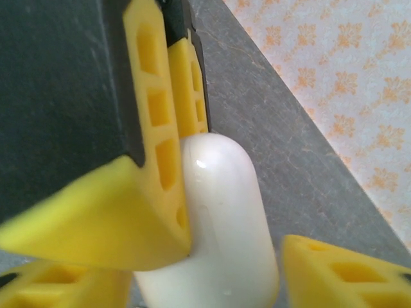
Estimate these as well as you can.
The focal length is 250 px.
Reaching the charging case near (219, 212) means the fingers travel 2 mm to the right, 29 mm up and 15 mm back.
